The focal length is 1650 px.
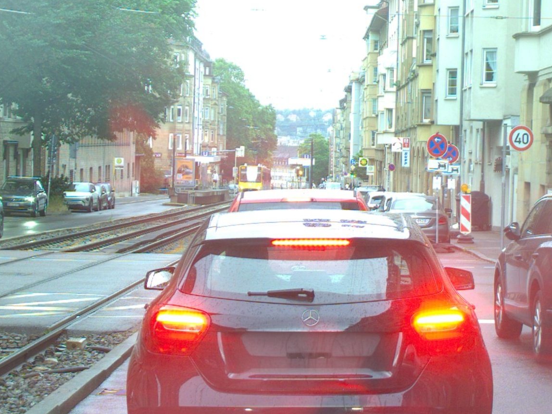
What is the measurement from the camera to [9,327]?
56.3 ft

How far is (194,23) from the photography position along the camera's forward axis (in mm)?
79515

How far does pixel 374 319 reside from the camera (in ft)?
24.8

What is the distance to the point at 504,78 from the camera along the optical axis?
5882cm

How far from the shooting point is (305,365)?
7.55m

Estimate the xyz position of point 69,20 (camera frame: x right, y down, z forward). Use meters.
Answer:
(-6.84, -6.15, 55.09)

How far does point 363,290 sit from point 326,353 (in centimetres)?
34

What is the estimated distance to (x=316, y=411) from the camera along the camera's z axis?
24.7ft

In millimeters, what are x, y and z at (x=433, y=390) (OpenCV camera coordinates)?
(730, 842, 7596)

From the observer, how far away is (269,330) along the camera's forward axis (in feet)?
24.9

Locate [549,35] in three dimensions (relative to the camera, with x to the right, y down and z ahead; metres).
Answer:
(7.98, -4.97, 47.81)

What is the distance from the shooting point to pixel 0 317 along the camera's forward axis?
59.4 ft

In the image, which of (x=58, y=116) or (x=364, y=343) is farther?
(x=58, y=116)

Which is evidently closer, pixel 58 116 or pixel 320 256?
pixel 320 256

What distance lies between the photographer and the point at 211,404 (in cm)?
758

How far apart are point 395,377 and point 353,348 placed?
0.26 metres

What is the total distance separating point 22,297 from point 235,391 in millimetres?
14306

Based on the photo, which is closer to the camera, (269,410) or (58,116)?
(269,410)

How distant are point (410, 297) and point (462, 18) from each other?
216ft

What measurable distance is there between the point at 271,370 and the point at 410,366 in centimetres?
66

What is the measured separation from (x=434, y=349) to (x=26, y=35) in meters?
48.3
